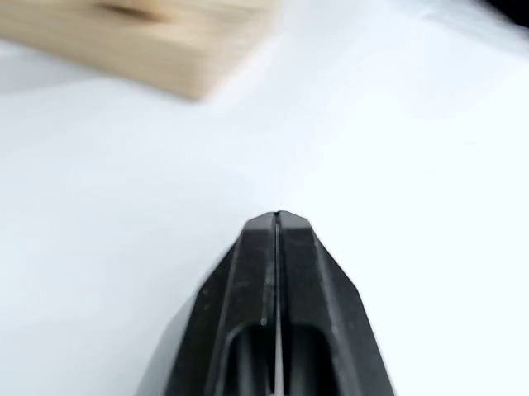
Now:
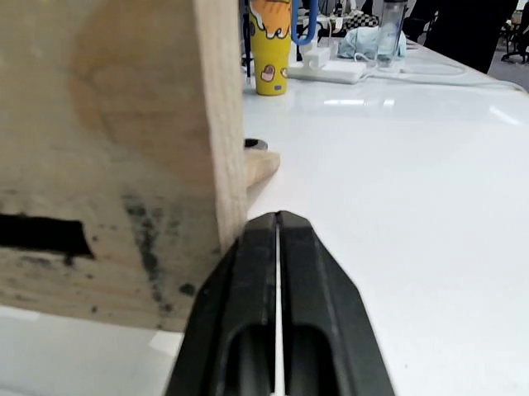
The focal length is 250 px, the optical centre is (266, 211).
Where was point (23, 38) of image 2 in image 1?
out of view
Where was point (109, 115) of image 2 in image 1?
out of view
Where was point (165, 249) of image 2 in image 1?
out of view
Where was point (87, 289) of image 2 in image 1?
out of view
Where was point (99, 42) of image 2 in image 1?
out of view
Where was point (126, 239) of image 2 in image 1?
out of view
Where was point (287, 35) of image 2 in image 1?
out of view
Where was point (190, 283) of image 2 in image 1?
out of view
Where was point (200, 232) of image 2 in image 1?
out of view
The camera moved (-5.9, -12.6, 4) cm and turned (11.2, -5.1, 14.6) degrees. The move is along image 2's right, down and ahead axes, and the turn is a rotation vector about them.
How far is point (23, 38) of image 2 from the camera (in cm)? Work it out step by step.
In image 1: out of view, so can't triangulate
Depth by eye ≈ 6.4 cm
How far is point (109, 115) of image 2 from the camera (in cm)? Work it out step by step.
In image 1: out of view, so can't triangulate
Depth by eye ≈ 6.8 cm
